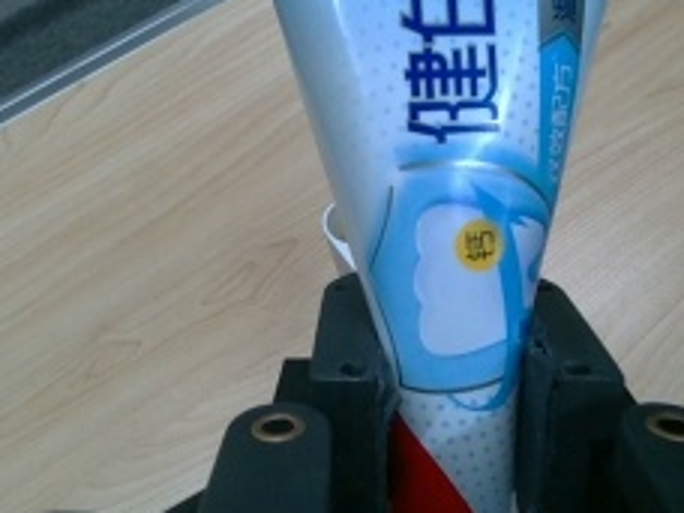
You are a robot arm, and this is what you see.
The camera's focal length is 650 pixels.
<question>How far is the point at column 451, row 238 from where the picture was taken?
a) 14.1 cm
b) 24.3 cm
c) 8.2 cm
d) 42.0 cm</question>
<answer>c) 8.2 cm</answer>
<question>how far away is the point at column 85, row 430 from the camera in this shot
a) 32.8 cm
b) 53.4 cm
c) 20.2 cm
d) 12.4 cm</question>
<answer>a) 32.8 cm</answer>
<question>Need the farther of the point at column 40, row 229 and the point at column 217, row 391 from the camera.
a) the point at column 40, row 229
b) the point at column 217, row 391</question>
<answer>a) the point at column 40, row 229</answer>
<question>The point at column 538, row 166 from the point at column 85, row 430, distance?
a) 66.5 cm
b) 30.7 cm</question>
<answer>b) 30.7 cm</answer>
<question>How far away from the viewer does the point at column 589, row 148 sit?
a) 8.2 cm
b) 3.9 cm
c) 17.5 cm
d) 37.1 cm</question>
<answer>d) 37.1 cm</answer>
